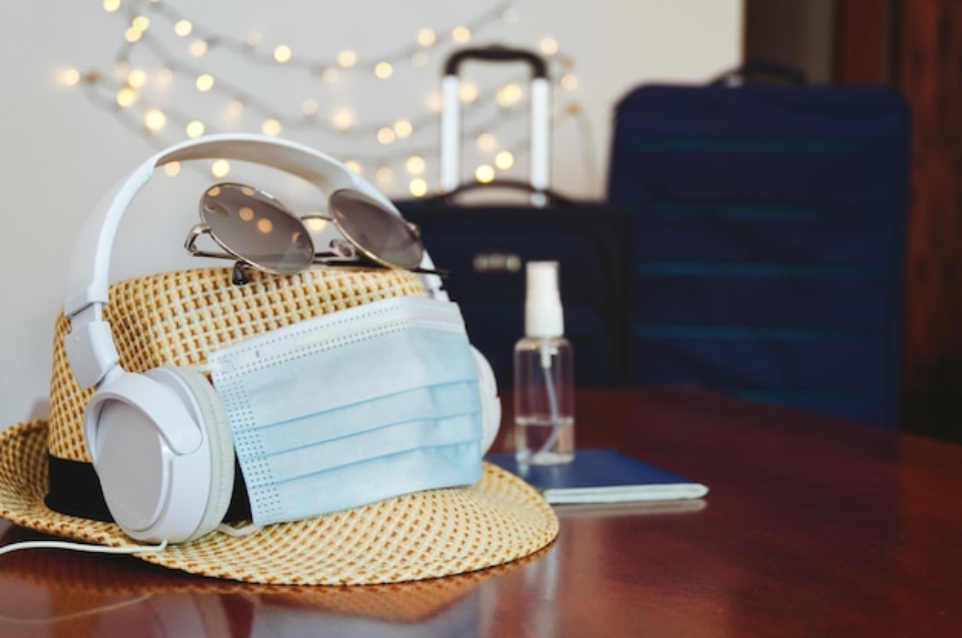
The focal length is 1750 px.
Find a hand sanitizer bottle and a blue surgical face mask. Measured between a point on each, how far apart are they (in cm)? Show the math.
Hand sanitizer bottle: pixel (544, 374), depth ≈ 121.1 cm
Blue surgical face mask: pixel (352, 408), depth ≈ 88.3 cm
Difference across the image ≈ 10.9 cm
Depth difference = 121.1 - 88.3 = 32.8 cm
Straight-line distance = √(difference across the image² + depth difference²) = √(10.9² + 32.8²) = 34.6 cm
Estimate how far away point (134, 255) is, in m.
2.71
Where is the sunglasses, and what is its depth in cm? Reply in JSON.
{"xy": [292, 239], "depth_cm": 91.0}
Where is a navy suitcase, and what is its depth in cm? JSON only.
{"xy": [769, 240], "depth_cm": 236.9}
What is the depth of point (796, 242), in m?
2.37
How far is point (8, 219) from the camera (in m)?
2.67
